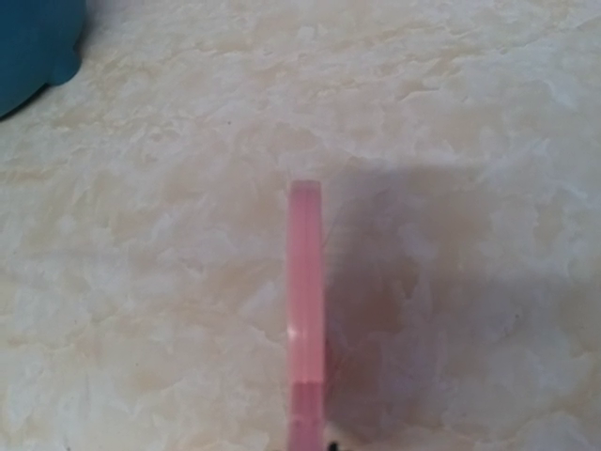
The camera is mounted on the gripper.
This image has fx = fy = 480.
Q: Looking at this photo, what's the depth of point (287, 167)? (in m) Tell me briefly.
A: Judging by eye, point (287, 167) is 0.29 metres from the camera.
Q: Camera distance of point (177, 298)? (in m) Tell me briefly.
A: From the lens, point (177, 298) is about 0.26 metres away.
Q: Depth to point (436, 363), please. (in m) Tell me briefly.
A: Point (436, 363) lies at roughly 0.22 metres from the camera.
